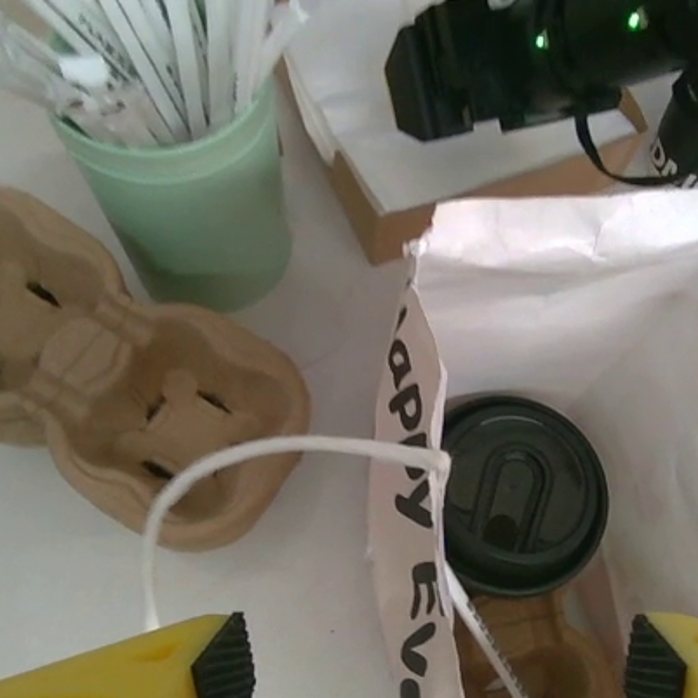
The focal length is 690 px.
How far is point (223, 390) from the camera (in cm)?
36.0
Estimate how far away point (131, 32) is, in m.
0.326
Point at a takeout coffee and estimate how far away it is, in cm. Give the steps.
Location: (521, 493)
Edge pixels: (524, 400), (528, 596)
Size in pixels = √((528 − 524)² + (596 − 400)²) = 196 px
True size ≈ 8.5 cm
Distance from the camera = focal length × true size / size in pixels = 690 × 8.5 / 196 = 29.9 cm
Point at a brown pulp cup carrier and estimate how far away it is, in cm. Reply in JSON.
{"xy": [77, 368], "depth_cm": 31.7}
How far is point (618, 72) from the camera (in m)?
0.289
